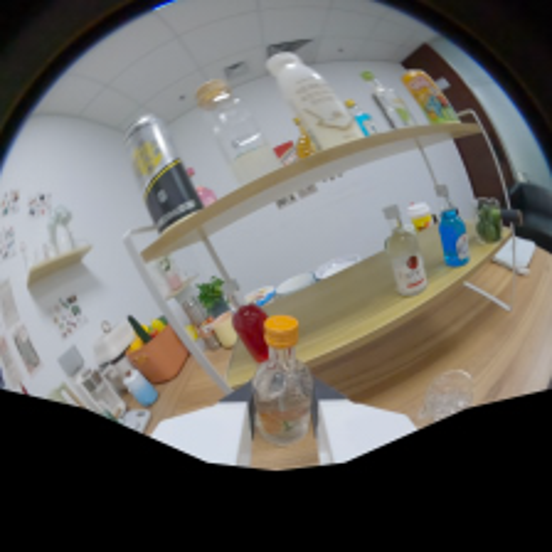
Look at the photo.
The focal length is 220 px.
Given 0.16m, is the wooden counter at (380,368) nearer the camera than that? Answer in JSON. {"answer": false}
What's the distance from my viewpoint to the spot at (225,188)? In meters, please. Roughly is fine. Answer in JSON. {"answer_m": 1.88}
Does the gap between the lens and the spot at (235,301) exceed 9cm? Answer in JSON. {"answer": true}
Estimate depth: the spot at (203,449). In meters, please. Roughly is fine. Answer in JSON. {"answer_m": 0.05}
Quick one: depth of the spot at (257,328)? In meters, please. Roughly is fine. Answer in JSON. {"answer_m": 0.21}
